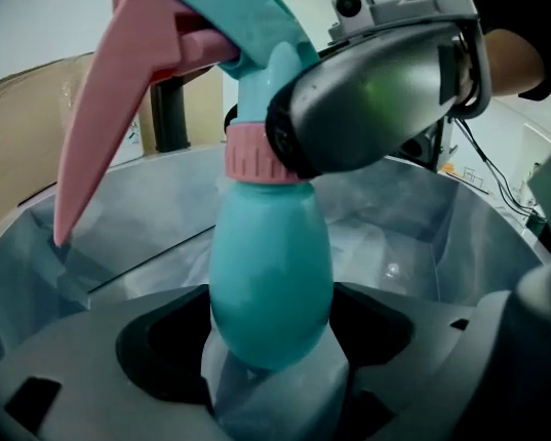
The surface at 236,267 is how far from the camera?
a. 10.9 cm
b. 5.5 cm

b.

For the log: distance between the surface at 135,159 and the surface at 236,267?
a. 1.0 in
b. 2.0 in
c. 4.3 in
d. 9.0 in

d.

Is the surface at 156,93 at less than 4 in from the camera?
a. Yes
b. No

b.

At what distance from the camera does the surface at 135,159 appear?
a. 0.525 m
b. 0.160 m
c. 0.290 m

b.

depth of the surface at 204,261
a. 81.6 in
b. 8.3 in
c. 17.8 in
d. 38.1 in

b.

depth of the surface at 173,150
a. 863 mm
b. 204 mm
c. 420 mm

b.

